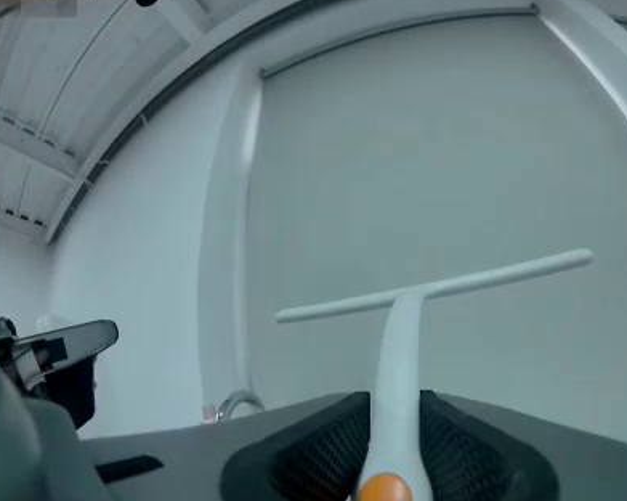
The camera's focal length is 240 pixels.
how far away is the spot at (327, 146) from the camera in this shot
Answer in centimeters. 85.0 cm
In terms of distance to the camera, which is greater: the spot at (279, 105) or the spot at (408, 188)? the spot at (279, 105)
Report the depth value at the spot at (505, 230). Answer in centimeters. 47.6 cm
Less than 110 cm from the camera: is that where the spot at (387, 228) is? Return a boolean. true
